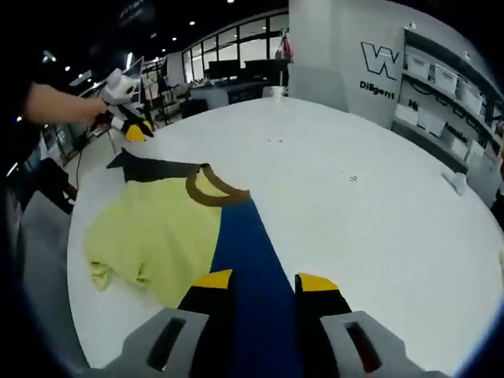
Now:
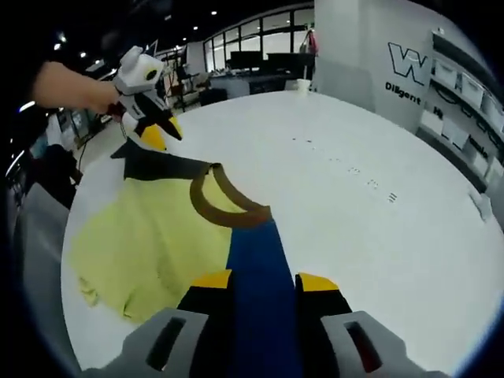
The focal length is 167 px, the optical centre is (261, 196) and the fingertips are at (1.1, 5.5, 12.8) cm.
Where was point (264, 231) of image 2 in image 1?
[249, 216]
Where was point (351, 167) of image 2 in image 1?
[328, 163]
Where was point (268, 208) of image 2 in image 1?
[247, 192]
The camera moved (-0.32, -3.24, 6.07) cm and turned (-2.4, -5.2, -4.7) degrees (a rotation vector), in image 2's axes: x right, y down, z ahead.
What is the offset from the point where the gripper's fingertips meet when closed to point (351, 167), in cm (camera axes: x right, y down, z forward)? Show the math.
Match in image 1: (328, 163)
Lens distortion: too large to triangulate
Estimated depth ~ 26.9 cm
Right of the camera ~ 16.4 cm
Down from the camera ~ -5.4 cm
Offset = (right, down, depth) - fingertips = (16.4, -5.4, 26.9) - (1.1, 5.5, 12.8) = (15.3, -10.9, 14.1) cm
Between the fingers? no
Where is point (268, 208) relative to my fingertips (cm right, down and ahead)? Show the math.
Match in image 1: (247, 192)
Lens distortion: small
With the camera's turn undone = (247, 192) rotated by (2.4, 5.2, 4.7) degrees = (263, 185)
Shift in y = 185 - 208 = -23 px
Pixels from centre = 185 - 196 = -11 px
Depth = (focal length * move down - pixels from centre * move ahead) / shift = (167 * (-3.24) - (-11) * 6.07) / (-23) = (-541.08 - (-66.77)) / (-23) = -474.31 / (-23) = 20.6 cm
Right of the camera = (x - centre x) * depth / focal length = (268 - 261) * 20.6 / 167 = 0.9 cm
Down from the camera = (y - centre y) * depth / focal length = (208 - 196) * 20.6 / 167 = 1.5 cm
Offset = (right, down, depth) - fingertips = (0.9, 1.5, 20.6) - (1.1, 5.5, 12.8) = (-0.2, -4.0, 7.8) cm
Between the fingers? no
